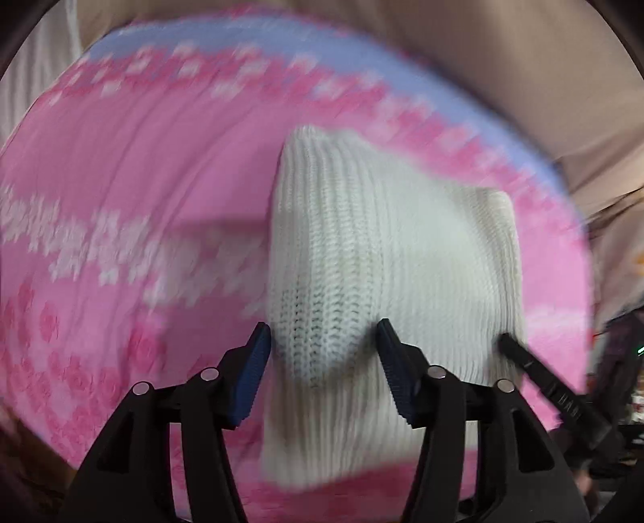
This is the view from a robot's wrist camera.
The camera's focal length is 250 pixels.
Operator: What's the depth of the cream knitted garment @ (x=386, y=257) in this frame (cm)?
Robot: It's 13.8 centimetres away.
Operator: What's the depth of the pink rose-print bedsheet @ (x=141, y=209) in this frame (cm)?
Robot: It's 17.9 centimetres away.
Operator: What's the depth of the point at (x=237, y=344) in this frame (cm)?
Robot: It's 17.8 centimetres away.
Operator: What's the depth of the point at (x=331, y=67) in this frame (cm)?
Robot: It's 30.1 centimetres away.
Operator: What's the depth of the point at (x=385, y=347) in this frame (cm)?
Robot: It's 10.5 centimetres away.
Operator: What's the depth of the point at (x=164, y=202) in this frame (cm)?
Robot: It's 18.7 centimetres away.
